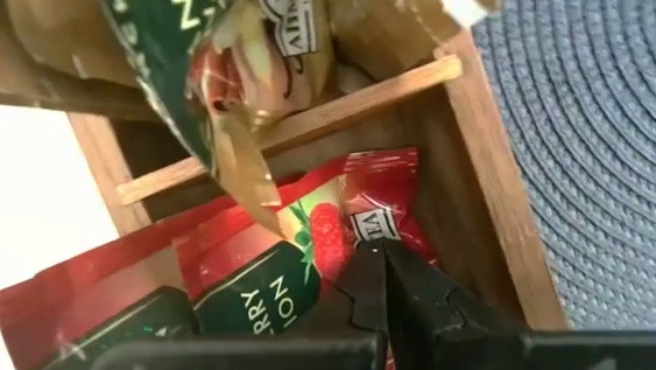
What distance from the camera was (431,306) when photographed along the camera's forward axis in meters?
0.066

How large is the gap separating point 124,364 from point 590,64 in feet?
0.407

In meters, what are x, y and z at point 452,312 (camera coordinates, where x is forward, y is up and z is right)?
(0.063, -0.021, 0.021)

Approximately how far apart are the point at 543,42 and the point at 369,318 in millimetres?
91

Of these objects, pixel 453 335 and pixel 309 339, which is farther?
pixel 453 335

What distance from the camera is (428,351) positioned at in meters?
0.063

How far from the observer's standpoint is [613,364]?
0.112 feet

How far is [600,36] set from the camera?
0.101m

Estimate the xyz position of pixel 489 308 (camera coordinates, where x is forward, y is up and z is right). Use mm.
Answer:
(64, -21, 28)

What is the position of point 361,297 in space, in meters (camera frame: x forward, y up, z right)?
(0.070, -0.021, 0.006)

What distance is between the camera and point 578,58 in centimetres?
10.1

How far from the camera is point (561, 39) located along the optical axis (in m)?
0.101

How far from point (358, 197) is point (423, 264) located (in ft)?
0.092

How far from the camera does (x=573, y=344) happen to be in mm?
34

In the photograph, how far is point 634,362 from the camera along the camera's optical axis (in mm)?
34

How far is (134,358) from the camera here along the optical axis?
0.036 metres
